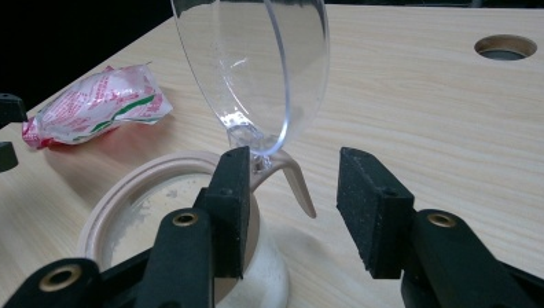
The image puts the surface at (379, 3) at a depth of 171.2 cm.
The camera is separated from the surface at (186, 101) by 36.2 cm.
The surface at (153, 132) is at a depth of 33.3 cm.
